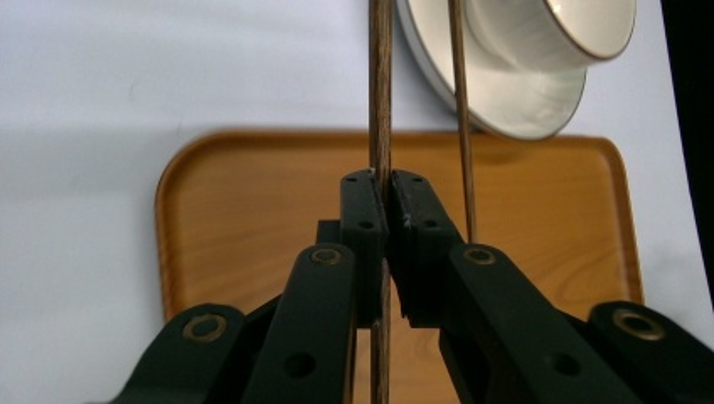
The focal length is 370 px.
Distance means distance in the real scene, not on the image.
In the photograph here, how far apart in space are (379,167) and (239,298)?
0.100m

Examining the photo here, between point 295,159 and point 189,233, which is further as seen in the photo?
point 295,159

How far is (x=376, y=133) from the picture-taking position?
0.331ft

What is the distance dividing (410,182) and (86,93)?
0.136 m

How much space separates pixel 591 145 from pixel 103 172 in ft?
1.167

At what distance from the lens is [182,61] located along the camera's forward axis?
16.4 centimetres

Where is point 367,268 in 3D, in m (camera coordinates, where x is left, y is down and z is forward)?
(-0.002, 0.014, 0.079)

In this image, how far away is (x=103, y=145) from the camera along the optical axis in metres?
0.147

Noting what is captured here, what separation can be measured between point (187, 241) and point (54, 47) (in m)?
0.091

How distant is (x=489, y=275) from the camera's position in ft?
0.221

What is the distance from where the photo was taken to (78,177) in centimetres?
14.2

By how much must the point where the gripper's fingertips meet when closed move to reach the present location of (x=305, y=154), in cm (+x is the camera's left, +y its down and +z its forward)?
(3.6, -2.6, 7.4)

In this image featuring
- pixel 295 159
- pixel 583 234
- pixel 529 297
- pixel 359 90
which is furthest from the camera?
pixel 583 234

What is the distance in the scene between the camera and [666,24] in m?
0.457

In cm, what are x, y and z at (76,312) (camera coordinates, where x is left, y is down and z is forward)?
(10.7, 4.2, 13.8)

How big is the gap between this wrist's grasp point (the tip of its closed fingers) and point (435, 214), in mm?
28

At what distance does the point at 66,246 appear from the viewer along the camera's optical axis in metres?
0.138

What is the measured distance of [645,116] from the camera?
39.4 cm

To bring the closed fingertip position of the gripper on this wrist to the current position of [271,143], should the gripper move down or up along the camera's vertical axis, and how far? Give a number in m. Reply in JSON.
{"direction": "up", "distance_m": 0.030}

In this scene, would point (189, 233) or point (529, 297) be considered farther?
point (189, 233)

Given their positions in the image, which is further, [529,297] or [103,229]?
[103,229]

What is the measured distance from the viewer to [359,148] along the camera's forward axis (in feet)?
0.661

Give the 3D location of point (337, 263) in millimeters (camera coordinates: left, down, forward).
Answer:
(4, 12, 71)

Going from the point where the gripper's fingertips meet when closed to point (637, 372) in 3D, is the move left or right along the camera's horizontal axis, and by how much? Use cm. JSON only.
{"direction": "right", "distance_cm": 3.0}

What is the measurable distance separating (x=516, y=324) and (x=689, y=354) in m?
0.025

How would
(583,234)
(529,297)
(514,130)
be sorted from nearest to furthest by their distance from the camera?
(529,297), (514,130), (583,234)

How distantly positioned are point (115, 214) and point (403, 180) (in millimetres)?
120
